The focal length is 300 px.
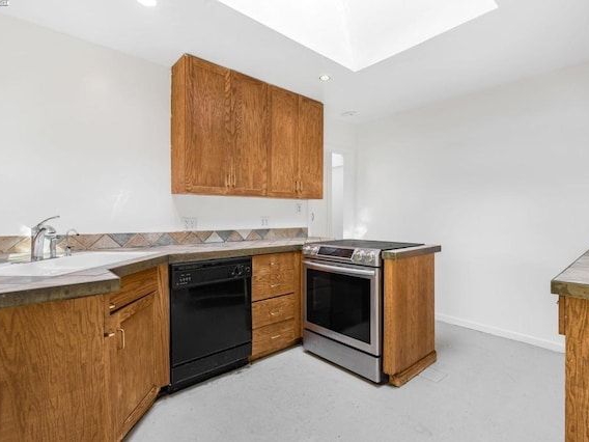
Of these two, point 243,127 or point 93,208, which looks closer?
point 93,208

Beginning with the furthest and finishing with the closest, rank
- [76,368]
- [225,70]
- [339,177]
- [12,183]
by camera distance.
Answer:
[339,177]
[225,70]
[12,183]
[76,368]

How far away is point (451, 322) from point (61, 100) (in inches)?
159

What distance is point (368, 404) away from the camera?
190cm

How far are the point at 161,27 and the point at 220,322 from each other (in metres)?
2.06

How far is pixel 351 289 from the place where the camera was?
2.27 m

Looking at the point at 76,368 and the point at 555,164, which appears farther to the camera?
the point at 555,164

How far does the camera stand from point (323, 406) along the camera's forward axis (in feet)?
6.17

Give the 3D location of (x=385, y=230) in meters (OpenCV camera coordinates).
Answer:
(1.19, 0.13, 3.90)

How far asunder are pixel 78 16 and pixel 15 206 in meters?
1.29

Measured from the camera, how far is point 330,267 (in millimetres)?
2384

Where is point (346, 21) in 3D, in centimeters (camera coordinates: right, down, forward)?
(43, -160, 241)

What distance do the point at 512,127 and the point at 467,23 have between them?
1363 millimetres

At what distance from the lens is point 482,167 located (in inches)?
119

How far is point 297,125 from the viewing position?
10.1 ft

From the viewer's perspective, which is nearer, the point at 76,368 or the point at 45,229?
the point at 76,368

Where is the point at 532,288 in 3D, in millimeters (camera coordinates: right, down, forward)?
(2185, 622, 2705)

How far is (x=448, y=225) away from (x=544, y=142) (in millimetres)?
1138

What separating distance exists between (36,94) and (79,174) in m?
0.56

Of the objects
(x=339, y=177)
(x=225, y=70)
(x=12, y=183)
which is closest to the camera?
(x=12, y=183)

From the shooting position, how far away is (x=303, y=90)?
302cm

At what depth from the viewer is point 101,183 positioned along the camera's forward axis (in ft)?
7.57

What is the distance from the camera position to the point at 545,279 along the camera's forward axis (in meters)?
2.63
